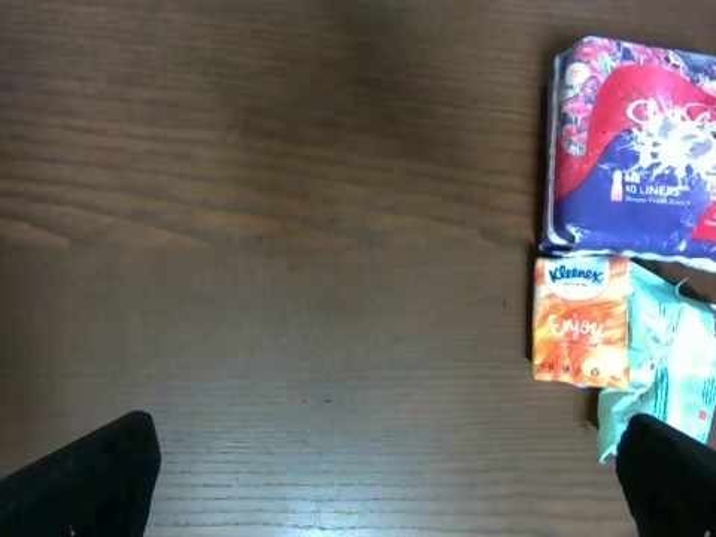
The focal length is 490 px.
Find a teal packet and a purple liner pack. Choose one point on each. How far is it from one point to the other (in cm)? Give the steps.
Teal packet: pixel (677, 325), depth ≈ 28.5 cm
Purple liner pack: pixel (658, 151), depth ≈ 26.4 cm
Offset in the image plane ≈ 10.1 cm
Depth offset = 28.5 − 26.4 = 2.1 cm
Total distance = √(offset in the image plane² + depth offset²) = √(10.1² + 2.1²) = 10.3 cm
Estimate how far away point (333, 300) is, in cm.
29.1
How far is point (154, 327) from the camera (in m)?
0.274
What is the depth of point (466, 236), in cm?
30.6
